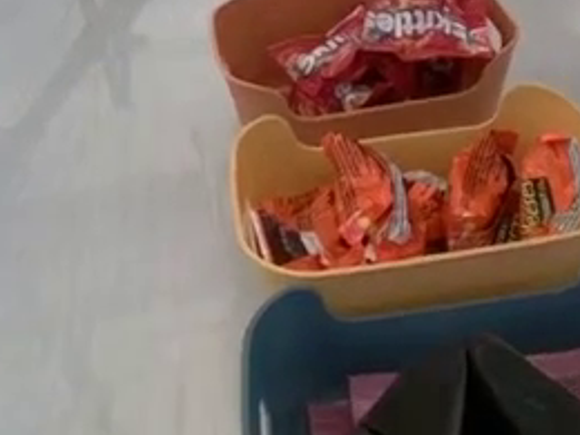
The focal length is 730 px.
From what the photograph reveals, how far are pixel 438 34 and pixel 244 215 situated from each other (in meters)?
0.139

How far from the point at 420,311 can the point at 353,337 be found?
0.026 meters

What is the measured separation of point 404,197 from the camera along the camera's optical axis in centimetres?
30.0

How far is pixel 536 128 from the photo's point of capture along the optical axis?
1.076ft

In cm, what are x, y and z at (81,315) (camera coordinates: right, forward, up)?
(-9.0, 33.5, -4.3)

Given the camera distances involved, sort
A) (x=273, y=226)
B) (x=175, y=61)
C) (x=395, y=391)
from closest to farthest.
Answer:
(x=395, y=391) < (x=273, y=226) < (x=175, y=61)

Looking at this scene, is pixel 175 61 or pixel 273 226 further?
pixel 175 61

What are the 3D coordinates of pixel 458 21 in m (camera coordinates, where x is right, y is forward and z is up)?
(0.085, 0.363, 0.099)

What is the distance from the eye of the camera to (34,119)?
459mm

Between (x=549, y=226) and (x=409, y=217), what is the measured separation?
0.057 metres

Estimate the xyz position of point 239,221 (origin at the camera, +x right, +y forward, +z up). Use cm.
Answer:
(-1.7, 27.5, -0.2)

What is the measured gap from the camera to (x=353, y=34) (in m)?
0.376

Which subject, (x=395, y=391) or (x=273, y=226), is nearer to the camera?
(x=395, y=391)

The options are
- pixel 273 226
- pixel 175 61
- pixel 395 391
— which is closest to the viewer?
pixel 395 391

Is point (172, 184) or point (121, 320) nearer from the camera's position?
point (121, 320)

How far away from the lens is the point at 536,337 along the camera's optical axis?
27.0cm

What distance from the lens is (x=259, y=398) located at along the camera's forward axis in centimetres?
22.8

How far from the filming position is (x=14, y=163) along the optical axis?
427 mm

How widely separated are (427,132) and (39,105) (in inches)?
9.83

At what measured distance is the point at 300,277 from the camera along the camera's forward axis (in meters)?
0.252

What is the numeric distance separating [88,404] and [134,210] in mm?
117

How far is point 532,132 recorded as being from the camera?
12.99 inches

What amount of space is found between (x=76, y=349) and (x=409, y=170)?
167 mm
